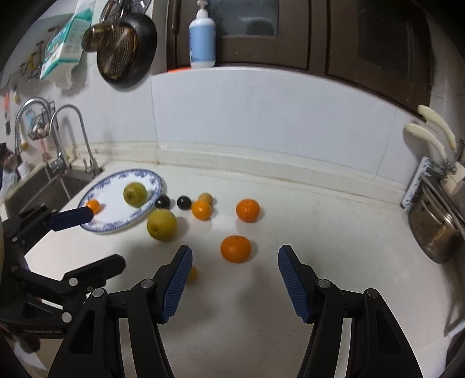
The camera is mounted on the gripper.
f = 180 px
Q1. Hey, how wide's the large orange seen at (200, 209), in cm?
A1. 3.7

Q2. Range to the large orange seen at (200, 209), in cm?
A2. 29.5

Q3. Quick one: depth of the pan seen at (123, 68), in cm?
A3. 28.3

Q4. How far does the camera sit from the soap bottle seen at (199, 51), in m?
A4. 0.288

